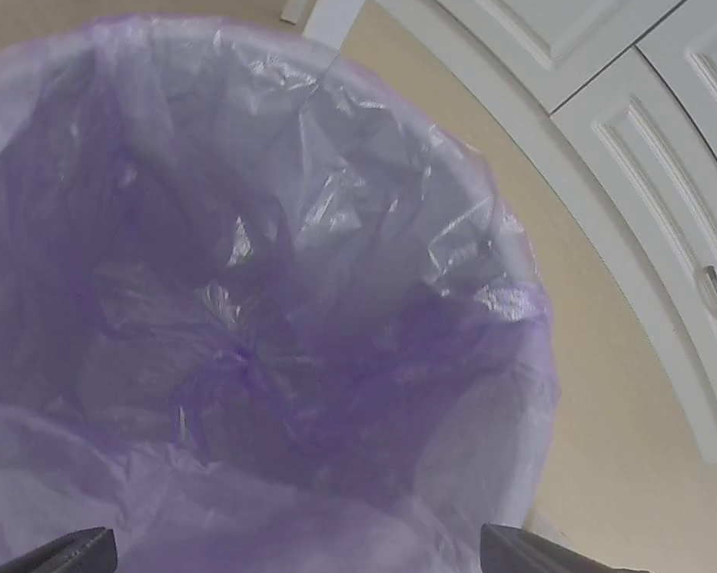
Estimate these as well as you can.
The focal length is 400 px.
From the viewpoint of this photo, pixel 570,195 is 68 cm away.
Seen from the camera, pixel 516,552 lies at a depth of 7 cm.
The picture puts pixel 647,221 at a depth of 60 cm.
The 3D distance between pixel 42,28 and pixel 570,195 comes to 84 cm.
Checking pixel 42,28 against pixel 441,154, the farther from the camera turns out to be pixel 42,28.
From pixel 326,114 to pixel 349,124 it is 1 cm.
